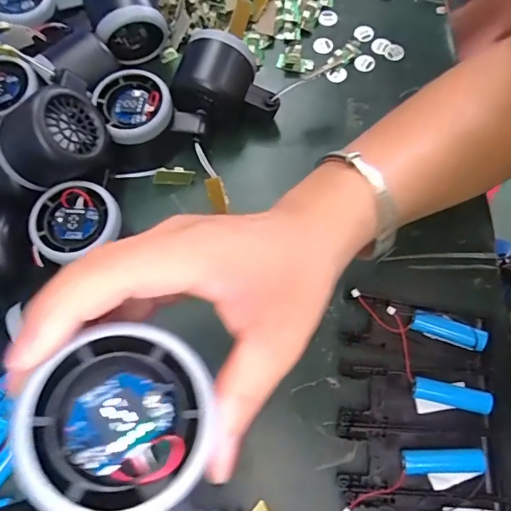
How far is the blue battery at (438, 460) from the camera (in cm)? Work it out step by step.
Endpoints: (402, 463), (486, 460)
True span ≈ 5.4 cm
Span in the image = √((486 − 402)² + (463 − 460)²) = 84 px
Focal length ≈ 470 px
Depth = focal length × true span / span in the image = 470 × 5.4 / 84 = 30.2 cm
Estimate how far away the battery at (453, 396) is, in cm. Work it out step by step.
Endpoints: (413, 386), (493, 406)
True span ≈ 5.5 cm
Span in the image = √((493 − 413)² + (406 − 386)²) = 82 px
Depth = focal length × true span / span in the image = 470 × 5.5 / 82 = 31.5 cm
